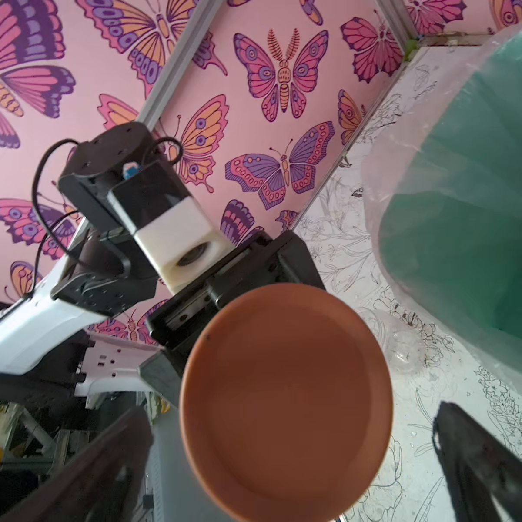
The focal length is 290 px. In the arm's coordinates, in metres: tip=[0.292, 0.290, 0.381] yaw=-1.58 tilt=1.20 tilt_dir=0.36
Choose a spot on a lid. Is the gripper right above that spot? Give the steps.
Lid: pixel (286, 402)
Going straight down, the gripper lands at: (327, 428)
Offset right in the picture ≈ -0.010 m
Offset up in the picture ≈ 0.008 m
Picture right, in the arm's axes = (cos(yaw), sin(yaw)) = (cos(-1.58), sin(-1.58)) = (-0.009, -1.000)
Picture up, in the arm's axes = (-sin(yaw), cos(yaw)) = (1.000, -0.009)
Move = offset right × picture right + offset up × picture up = -0.010 × (-0.009, -1.000) + 0.008 × (1.000, -0.009) = (0.008, 0.010) m
Target = tip + move = (0.292, 0.290) + (0.008, 0.010) = (0.300, 0.300) m
Length of the move = √(0.008² + 0.010²) = 0.013 m
Lined up (within 0.02 m)? 0.013 < 0.02, so yes
